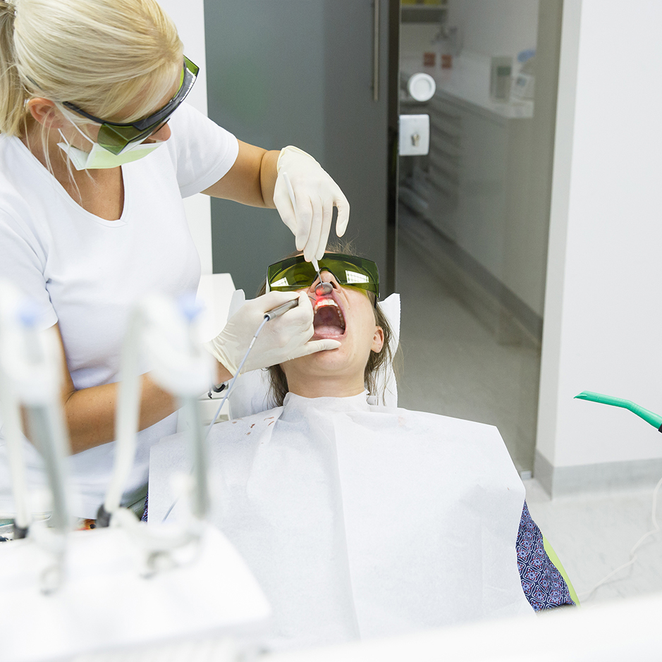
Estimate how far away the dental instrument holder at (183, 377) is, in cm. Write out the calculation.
Opposite edges: (178, 305), (145, 576)
Physical size ≈ 14.6 cm
Size in pixels = √((178 − 145)² + (576 − 305)²) = 273 px
Focal length ≈ 770 px
Depth = focal length × physical size / size in pixels = 770 × 14.6 / 273 = 41.2 cm
